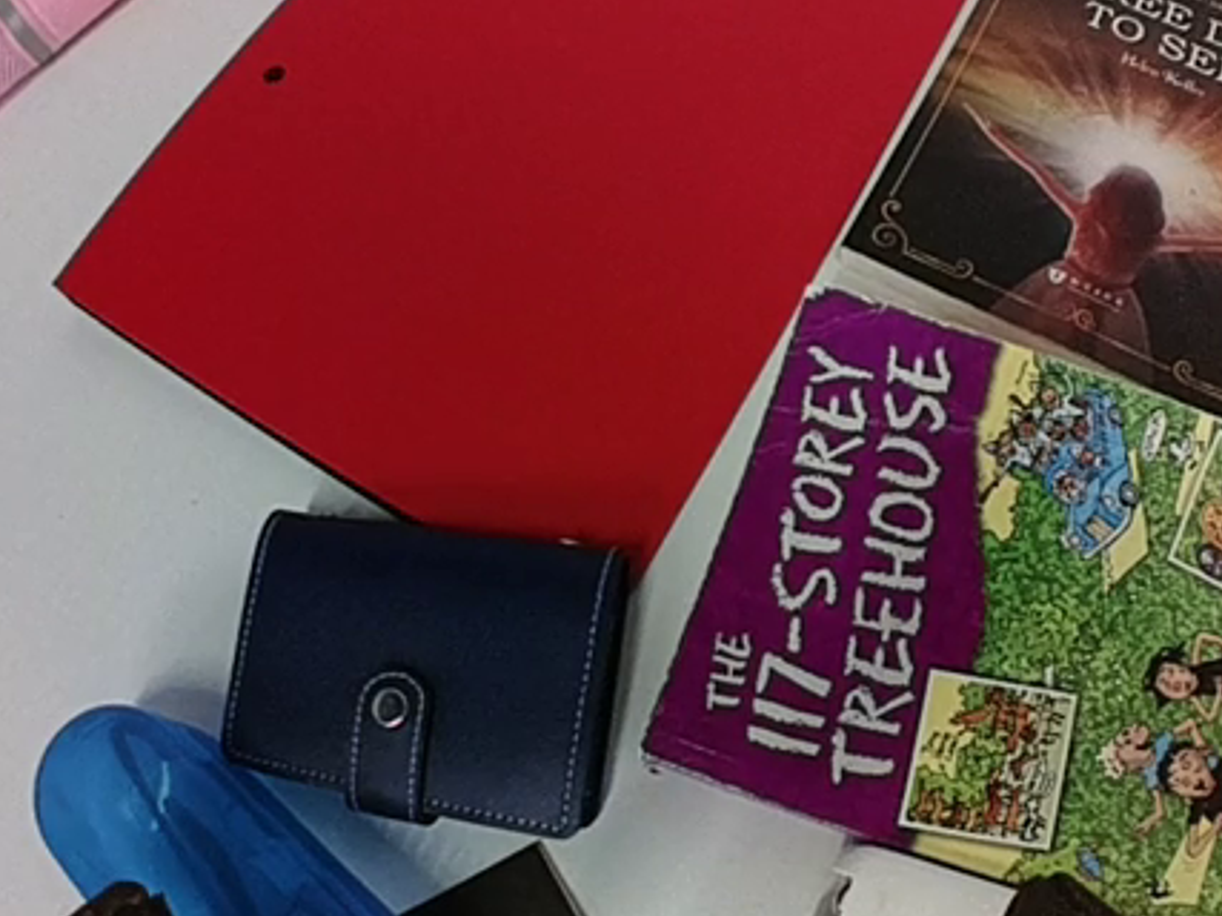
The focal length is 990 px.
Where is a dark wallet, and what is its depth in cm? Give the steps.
Position in the image: (424, 674)
Opposite edges: (406, 817), (441, 530)
Size in pixels = √((441 - 406)² + (817 - 530)²) = 289 px
Real size ≈ 7.7 cm
Depth = focal length · real size / size in pixels = 990 · 7.7 / 289 = 26.4 cm
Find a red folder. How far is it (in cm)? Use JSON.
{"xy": [487, 230], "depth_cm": 30.7}
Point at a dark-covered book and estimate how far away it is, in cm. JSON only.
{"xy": [1117, 173], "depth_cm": 27.7}
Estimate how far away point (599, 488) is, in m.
0.278
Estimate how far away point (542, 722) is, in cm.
24.0
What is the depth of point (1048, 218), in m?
0.277
